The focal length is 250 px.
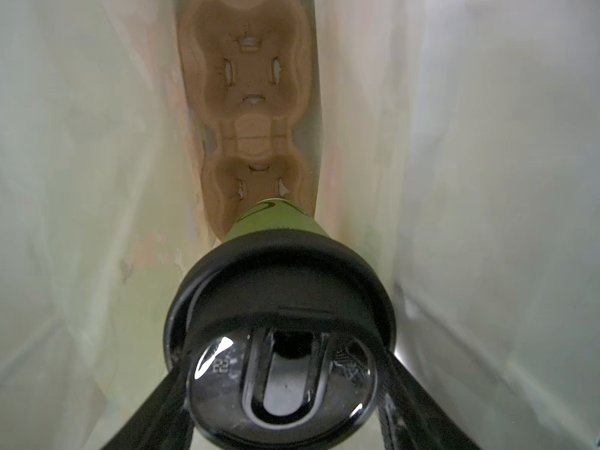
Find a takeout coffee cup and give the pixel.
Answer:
(275, 222)

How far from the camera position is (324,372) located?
7.7cm

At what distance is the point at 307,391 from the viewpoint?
0.277 ft

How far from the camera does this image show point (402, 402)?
0.07m

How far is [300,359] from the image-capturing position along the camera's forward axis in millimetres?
82

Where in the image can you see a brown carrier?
[251,78]

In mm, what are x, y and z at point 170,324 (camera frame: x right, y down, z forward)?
(-43, 31, 83)

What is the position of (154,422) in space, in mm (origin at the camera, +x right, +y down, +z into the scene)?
(-34, 43, 57)

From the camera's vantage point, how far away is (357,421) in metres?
0.08

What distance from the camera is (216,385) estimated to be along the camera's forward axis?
0.07 m

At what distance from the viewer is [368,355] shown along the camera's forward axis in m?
0.08

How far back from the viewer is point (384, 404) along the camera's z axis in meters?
0.08

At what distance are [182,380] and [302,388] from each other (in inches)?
1.50
